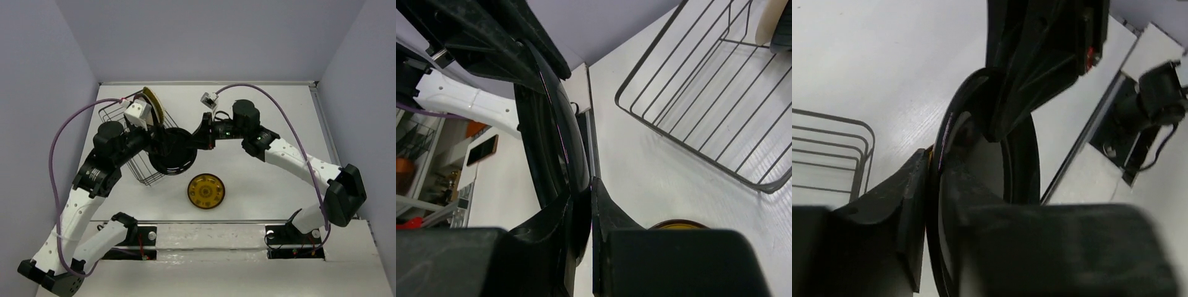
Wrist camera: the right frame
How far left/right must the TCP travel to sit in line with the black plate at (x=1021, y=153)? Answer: Right by 6.8 cm.
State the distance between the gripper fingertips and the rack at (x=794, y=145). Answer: 32.9 cm.
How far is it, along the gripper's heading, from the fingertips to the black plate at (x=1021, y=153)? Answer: 5.2 cm.
